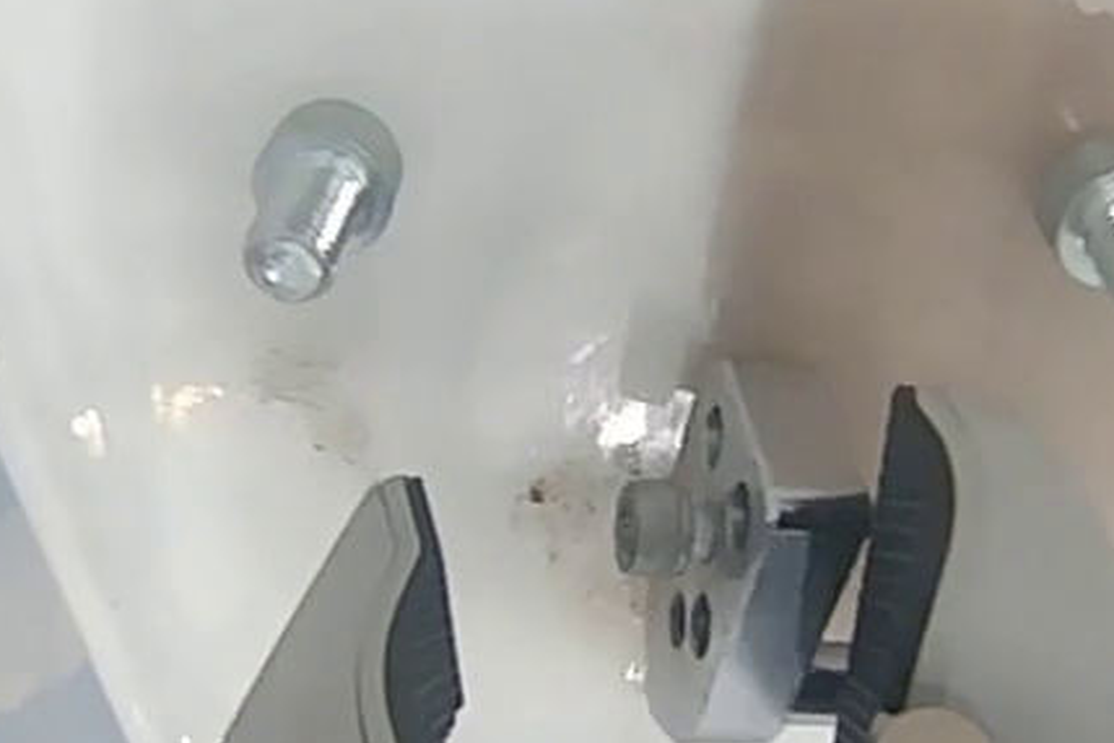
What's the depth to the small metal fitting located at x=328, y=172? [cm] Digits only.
11.3
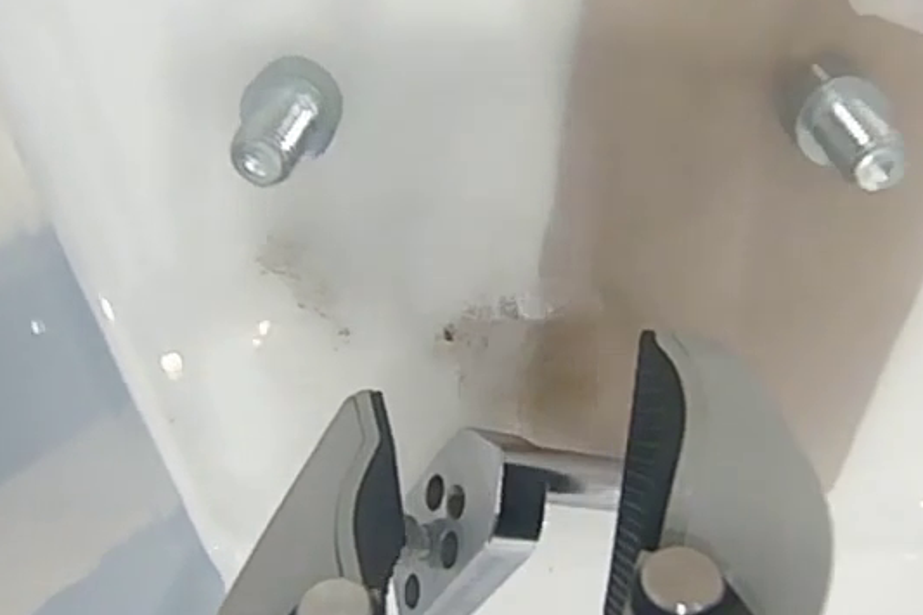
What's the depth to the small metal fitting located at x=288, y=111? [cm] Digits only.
11.0
